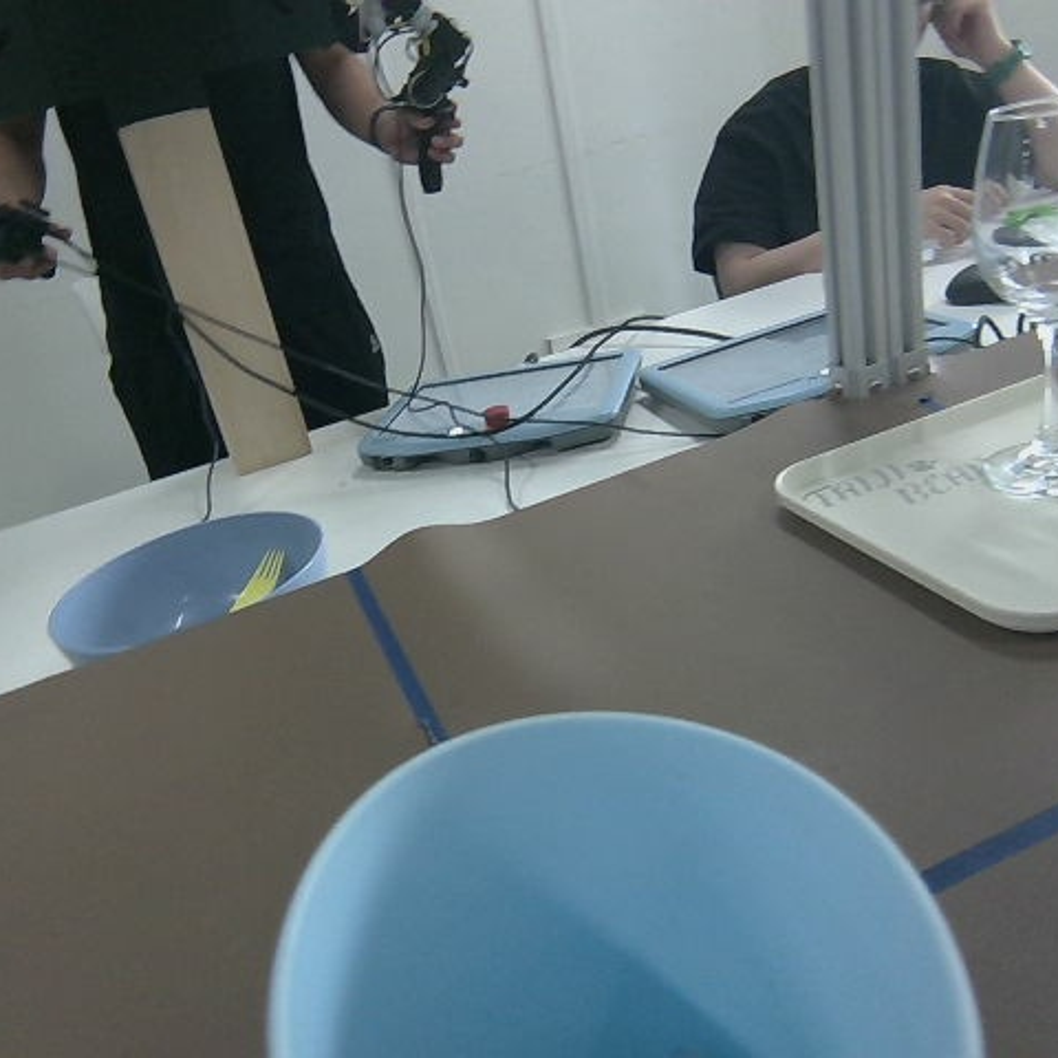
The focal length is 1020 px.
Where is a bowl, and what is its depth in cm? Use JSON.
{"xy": [177, 583], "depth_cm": 79.5}
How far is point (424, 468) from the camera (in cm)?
109.1
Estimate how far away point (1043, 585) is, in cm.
47.7
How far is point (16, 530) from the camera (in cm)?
121.0
